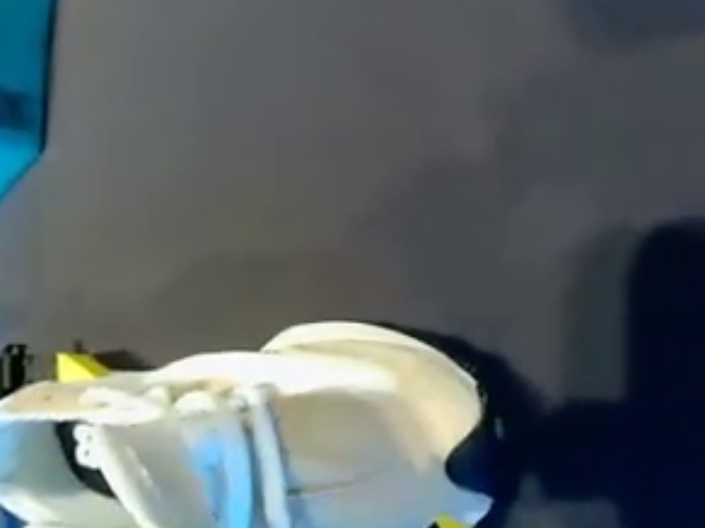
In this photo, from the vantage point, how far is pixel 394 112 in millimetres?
219

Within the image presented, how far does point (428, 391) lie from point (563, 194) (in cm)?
9.3

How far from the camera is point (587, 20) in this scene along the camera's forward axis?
178 millimetres

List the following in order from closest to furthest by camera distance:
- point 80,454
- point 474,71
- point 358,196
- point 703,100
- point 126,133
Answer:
point 703,100
point 474,71
point 358,196
point 80,454
point 126,133

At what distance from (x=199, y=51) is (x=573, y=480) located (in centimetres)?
30.4

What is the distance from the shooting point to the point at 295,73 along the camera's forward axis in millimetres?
249

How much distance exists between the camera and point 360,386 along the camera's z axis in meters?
0.15

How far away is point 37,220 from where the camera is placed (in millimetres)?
383

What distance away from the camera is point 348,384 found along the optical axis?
0.15 m

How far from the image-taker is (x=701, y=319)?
0.15 meters

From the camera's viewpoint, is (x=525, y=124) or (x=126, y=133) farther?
(x=126, y=133)

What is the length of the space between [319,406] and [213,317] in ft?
0.44

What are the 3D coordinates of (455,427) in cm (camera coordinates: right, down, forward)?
(3.1, 4.7, 14.1)

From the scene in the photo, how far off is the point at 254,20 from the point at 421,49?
0.11m

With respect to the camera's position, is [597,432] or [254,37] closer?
[597,432]

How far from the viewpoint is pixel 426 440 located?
0.14m

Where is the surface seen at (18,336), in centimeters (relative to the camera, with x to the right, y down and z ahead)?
(-30.7, 5.7, 39.3)

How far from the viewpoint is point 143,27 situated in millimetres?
326

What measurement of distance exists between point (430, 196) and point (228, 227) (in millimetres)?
112

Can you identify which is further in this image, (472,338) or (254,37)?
(254,37)

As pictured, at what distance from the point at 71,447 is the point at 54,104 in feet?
1.00

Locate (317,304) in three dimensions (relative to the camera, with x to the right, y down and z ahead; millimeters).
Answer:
(-16, 19, 231)

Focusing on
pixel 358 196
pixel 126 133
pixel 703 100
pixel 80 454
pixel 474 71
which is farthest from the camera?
pixel 126 133
